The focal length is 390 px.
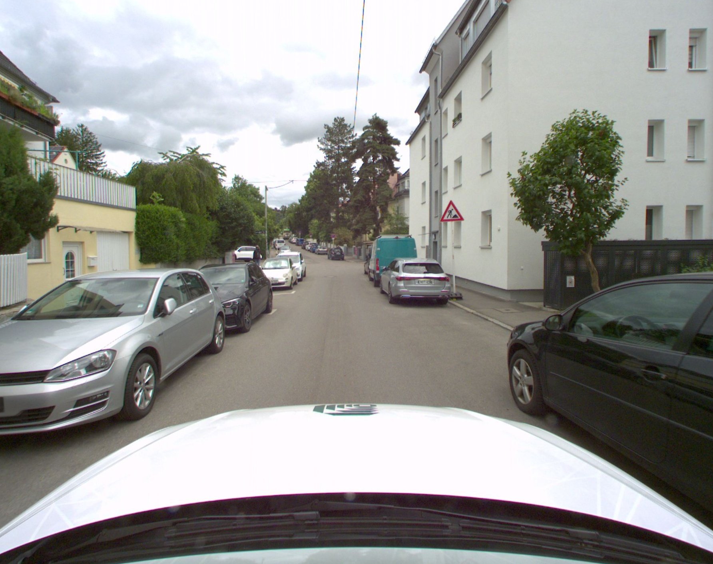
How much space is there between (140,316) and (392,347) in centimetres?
394

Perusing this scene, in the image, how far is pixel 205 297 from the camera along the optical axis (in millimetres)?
6064

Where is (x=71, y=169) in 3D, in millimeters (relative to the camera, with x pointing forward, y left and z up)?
(11358, 8793, 3415)

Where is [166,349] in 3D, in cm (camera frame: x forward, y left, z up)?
(431, 214, -74)

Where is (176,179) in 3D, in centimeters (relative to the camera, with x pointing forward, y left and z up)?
(1737, 840, 470)

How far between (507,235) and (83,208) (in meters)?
13.5

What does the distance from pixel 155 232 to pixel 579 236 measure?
14493mm

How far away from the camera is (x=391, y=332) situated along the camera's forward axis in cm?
790

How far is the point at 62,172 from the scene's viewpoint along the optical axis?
1077cm

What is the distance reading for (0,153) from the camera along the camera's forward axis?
265 inches

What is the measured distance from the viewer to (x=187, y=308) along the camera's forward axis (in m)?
5.12

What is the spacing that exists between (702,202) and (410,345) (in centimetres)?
1224

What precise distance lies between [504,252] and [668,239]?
4115 millimetres

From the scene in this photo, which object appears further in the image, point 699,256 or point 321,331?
point 699,256

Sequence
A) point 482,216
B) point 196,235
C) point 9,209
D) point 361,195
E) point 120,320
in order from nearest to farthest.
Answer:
1. point 120,320
2. point 9,209
3. point 482,216
4. point 196,235
5. point 361,195

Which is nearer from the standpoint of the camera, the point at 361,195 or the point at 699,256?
the point at 699,256

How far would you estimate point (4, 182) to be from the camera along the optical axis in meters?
6.74

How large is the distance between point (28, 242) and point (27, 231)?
0.83 feet

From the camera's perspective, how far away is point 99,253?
12.9 m

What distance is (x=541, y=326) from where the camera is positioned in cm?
347

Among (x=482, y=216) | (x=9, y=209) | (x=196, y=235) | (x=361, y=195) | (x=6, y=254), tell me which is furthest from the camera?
(x=361, y=195)

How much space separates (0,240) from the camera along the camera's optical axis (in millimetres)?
7242

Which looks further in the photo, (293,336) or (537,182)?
(537,182)
